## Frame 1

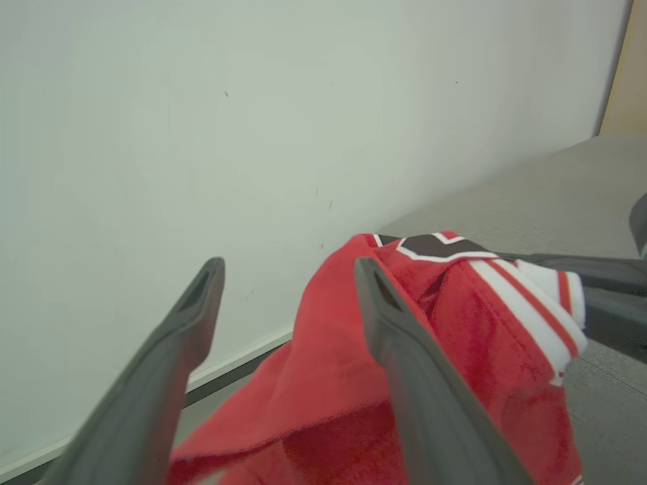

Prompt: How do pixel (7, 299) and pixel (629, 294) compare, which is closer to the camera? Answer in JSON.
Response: {"value": "pixel (629, 294)"}

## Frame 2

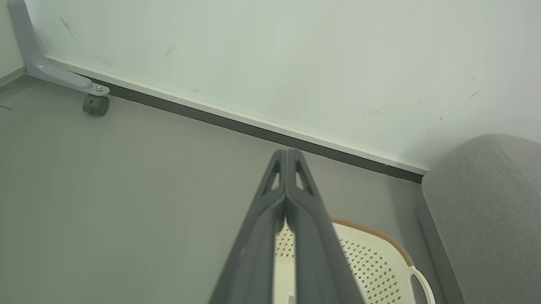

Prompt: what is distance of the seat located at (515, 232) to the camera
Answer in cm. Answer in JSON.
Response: {"value_cm": 40.3}

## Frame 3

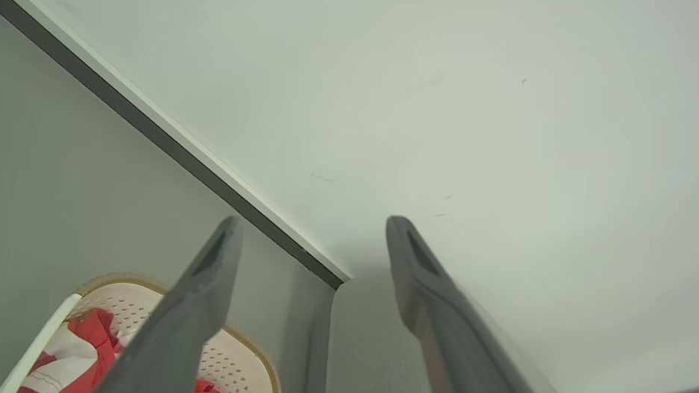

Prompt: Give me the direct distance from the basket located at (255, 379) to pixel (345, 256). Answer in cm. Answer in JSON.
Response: {"value_cm": 37.6}

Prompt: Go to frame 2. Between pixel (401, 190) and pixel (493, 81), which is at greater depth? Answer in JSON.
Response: {"value": "pixel (401, 190)"}

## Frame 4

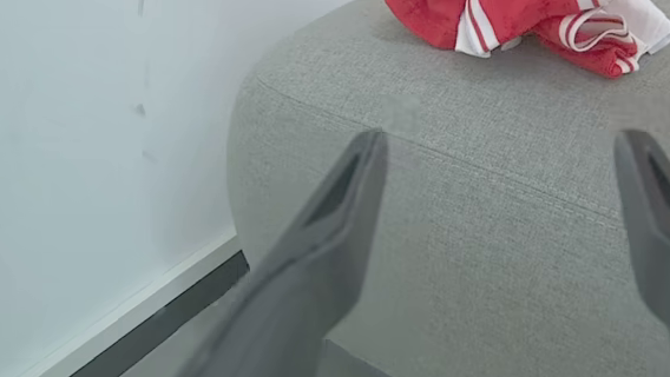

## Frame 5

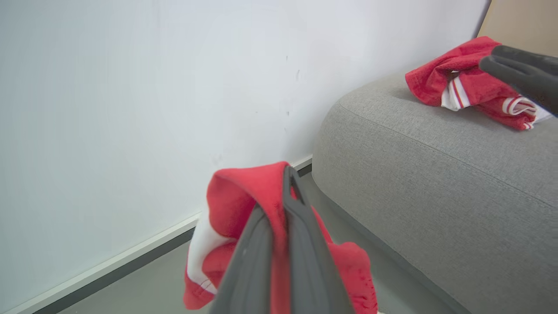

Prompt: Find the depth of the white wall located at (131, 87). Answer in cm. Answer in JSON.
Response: {"value_cm": 30.6}

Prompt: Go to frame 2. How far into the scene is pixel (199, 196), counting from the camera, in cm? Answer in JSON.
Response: {"value_cm": 59.6}

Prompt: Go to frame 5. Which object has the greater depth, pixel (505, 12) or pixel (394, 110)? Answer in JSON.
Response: {"value": "pixel (505, 12)"}

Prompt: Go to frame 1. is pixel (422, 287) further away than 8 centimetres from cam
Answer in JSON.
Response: {"value": true}

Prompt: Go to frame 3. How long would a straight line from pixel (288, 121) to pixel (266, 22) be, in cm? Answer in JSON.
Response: {"value_cm": 15.4}

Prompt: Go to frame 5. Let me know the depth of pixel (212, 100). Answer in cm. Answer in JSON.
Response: {"value_cm": 39.3}

